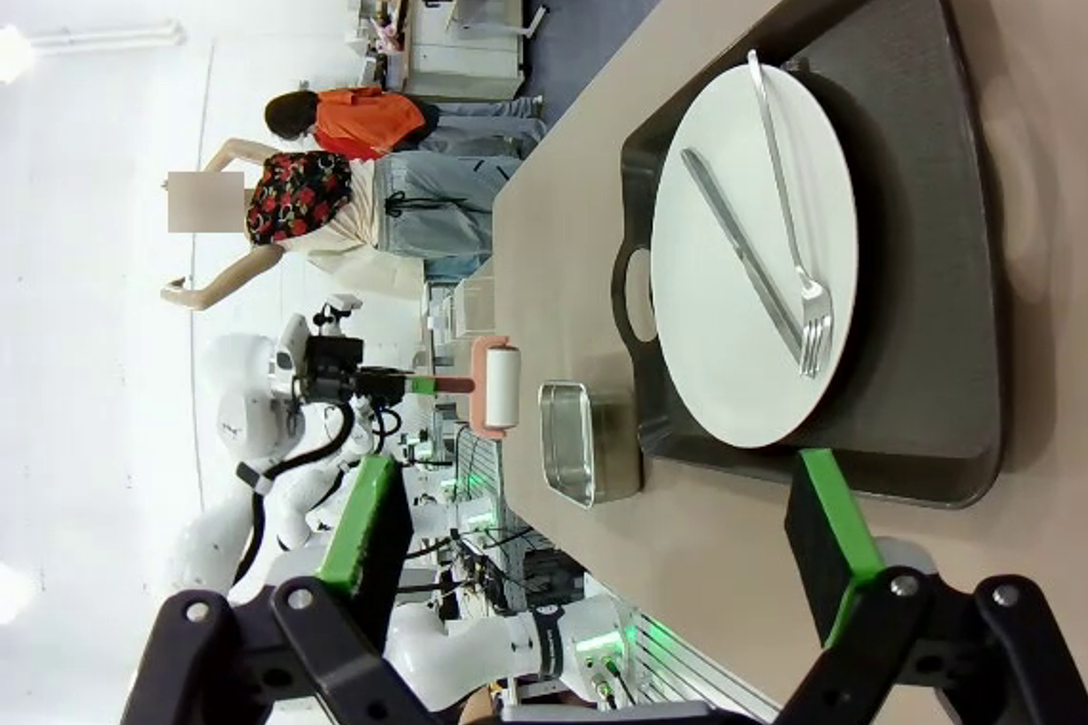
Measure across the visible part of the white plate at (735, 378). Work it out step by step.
Actual span ≈ 23.3 cm
Opposite edges: (754, 96), (754, 447)
Apparent span = 447 - 96 = 351 px
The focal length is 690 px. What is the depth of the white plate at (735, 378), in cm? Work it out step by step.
Depth = focal length × actual span / apparent span = 690 × 23.3 / 351 = 45.8 cm
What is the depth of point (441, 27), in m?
4.089
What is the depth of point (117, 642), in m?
3.628
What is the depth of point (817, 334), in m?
0.388
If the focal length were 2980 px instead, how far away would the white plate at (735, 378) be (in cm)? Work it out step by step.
Depth = focal length × actual span / apparent span = 2980 × 23.3 / 351 = 197.8 cm
